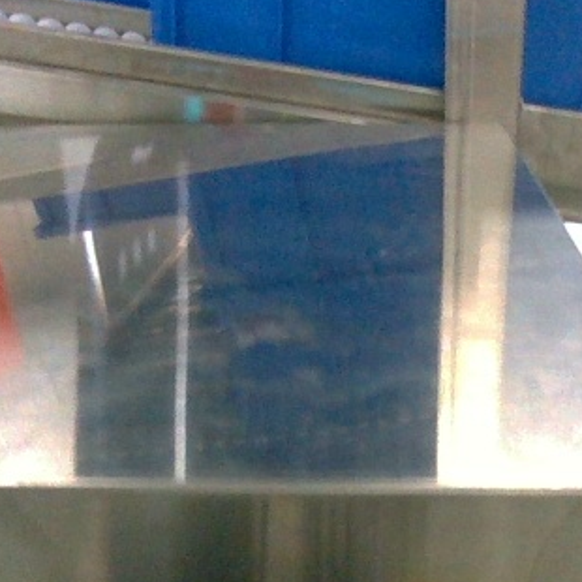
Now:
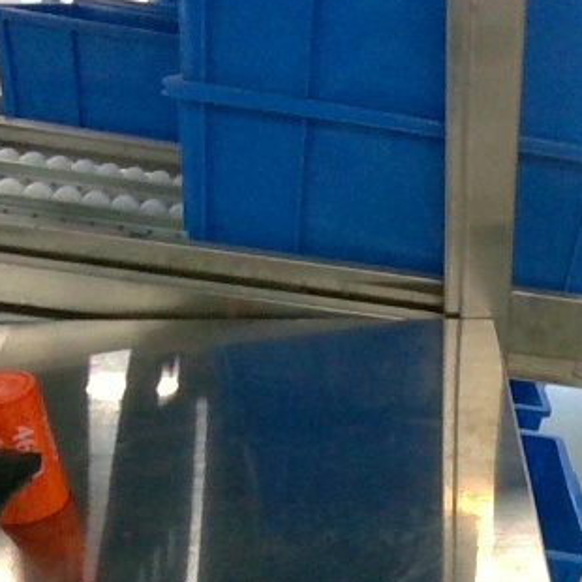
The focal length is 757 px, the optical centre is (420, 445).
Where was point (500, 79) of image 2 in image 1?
out of view
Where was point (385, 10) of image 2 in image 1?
out of view
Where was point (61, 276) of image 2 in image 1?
[7, 74]
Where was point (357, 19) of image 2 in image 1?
out of view
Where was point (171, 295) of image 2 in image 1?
[135, 99]
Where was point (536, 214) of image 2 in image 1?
[547, 16]
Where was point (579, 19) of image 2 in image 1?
out of view
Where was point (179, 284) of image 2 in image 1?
[144, 87]
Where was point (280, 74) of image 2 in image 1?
out of view
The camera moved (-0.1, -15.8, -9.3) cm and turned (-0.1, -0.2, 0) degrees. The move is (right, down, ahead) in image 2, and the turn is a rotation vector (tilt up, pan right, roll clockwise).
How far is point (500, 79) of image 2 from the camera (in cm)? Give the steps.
In image 1: out of view, so can't triangulate
Depth ≈ 63.6 cm
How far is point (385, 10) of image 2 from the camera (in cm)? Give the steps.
In image 1: out of view, so can't triangulate
Depth ≈ 69.3 cm
